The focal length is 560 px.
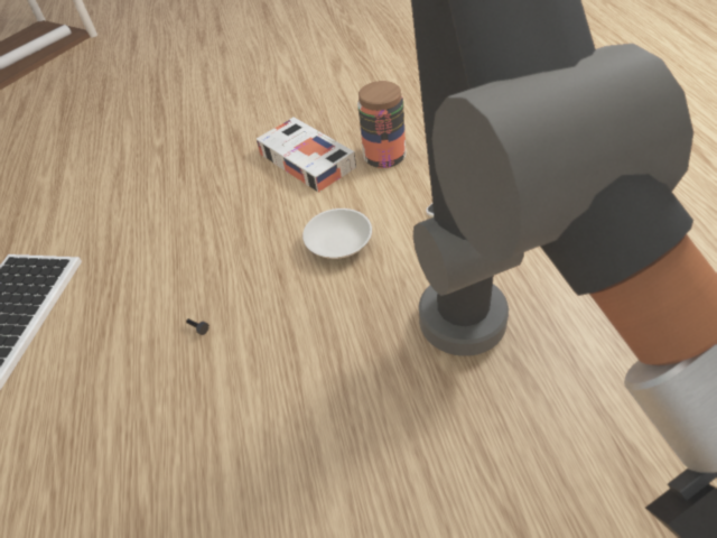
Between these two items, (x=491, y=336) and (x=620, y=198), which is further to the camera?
(x=491, y=336)

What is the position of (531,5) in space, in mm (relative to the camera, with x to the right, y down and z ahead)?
(88, -134, 287)

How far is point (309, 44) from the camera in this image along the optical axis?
1.366 m

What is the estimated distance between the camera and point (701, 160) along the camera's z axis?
0.943 metres

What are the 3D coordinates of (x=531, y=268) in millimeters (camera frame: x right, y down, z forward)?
(252, -1, 823)

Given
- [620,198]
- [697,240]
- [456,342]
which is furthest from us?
[697,240]

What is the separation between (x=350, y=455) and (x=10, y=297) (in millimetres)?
590

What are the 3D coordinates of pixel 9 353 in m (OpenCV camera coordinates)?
(-0.492, 0.119, 0.796)

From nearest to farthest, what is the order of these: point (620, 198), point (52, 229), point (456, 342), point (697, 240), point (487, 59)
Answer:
point (620, 198), point (487, 59), point (456, 342), point (697, 240), point (52, 229)

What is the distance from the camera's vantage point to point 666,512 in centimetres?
29.3

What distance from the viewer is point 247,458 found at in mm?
670

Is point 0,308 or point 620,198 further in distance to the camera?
point 0,308

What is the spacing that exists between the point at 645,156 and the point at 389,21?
1266mm

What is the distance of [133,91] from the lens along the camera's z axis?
1.297 m

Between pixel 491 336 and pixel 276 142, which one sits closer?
pixel 491 336

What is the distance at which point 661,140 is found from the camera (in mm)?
269

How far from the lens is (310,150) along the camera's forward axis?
1.010 metres

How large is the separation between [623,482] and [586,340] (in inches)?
7.30

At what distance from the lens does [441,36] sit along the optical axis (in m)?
0.490

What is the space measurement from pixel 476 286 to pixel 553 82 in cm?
41.4

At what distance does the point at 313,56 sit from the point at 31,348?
87.4 cm

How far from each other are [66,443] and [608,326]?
2.331 ft

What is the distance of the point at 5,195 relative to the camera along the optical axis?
3.528ft
